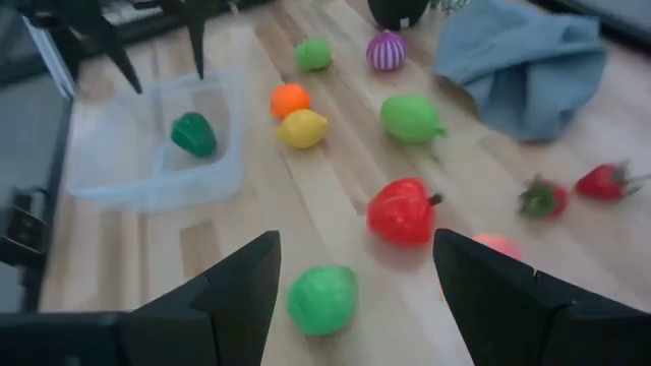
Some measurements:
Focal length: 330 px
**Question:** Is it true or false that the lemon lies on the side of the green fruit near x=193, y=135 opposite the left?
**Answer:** true

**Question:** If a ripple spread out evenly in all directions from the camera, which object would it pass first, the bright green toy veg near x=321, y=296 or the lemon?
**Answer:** the bright green toy veg

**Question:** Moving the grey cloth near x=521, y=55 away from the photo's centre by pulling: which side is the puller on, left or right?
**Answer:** right

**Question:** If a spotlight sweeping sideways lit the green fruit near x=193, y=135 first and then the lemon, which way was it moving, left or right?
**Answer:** right

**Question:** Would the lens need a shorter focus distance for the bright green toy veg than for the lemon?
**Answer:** yes

